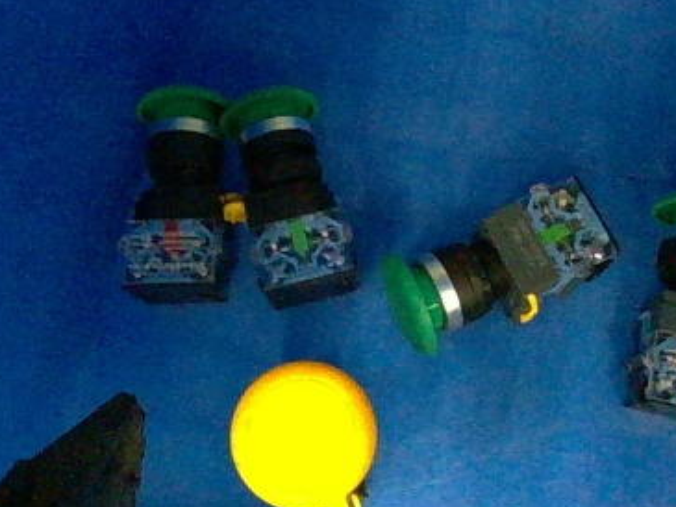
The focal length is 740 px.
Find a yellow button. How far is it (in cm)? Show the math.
Location: (304, 437)
Edge pixels: (231, 420), (375, 457)
Size in pixels = sqrt((375 - 231)**2 + (457 - 420)**2) = 149 px
Actual size ~ 3.9 cm
Depth = focal length * actual size / size in pixels = 740 * 3.9 / 149 = 19.4 cm
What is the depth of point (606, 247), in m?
0.256
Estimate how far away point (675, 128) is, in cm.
30.8
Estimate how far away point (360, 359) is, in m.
0.272
